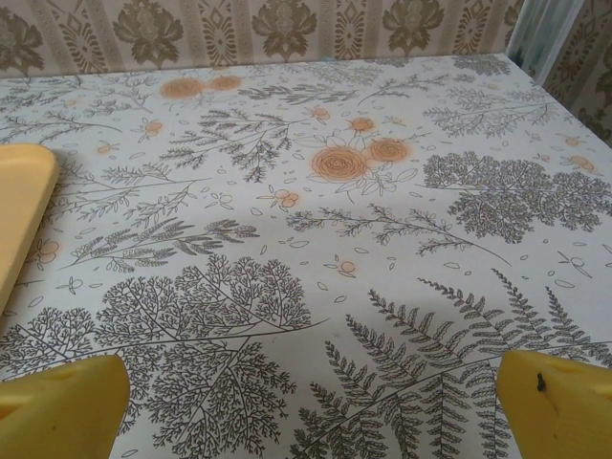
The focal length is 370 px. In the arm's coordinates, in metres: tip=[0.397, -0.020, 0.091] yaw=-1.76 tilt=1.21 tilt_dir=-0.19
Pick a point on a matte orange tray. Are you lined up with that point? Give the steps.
Matte orange tray: at (29, 166)
Where the gripper would land if lowered vertically: (313, 452)
Offset right in the picture ≈ -0.199 m
Offset up in the picture ≈ 0.177 m
Picture right, in the arm's axes = (cos(yaw), sin(yaw)) = (cos(-1.76), sin(-1.76)) = (-0.188, -0.982)
Picture up, in the arm's axes = (-sin(yaw), cos(yaw)) = (0.982, -0.188)
Move = offset right · picture right + offset up · picture up = -0.199 · (-0.188, -0.982) + 0.177 · (0.982, -0.188) = (0.211, 0.162) m
New position = tip + move = (0.397, -0.020) + (0.211, 0.162) = (0.608, 0.142) m
Distance to move = √(0.211² + 0.162²) = 0.266 m
Lined up (within 0.02 m)? 0.266 ≥ 0.02, so no
